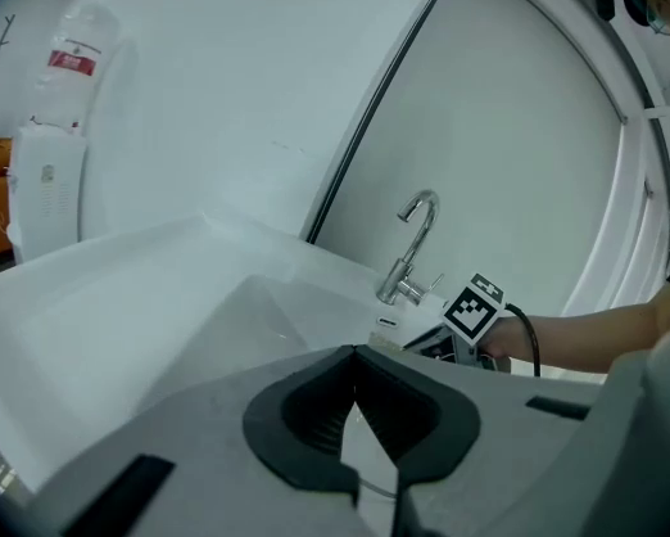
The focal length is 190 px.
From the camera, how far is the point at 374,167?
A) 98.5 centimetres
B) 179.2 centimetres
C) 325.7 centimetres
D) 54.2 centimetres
D)
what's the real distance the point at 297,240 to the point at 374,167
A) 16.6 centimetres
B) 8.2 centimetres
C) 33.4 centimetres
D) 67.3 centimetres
C)
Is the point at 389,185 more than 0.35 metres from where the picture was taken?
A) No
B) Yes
B)
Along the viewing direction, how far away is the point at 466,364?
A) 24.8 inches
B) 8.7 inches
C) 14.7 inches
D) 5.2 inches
B)
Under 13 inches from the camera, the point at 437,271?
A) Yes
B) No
B)
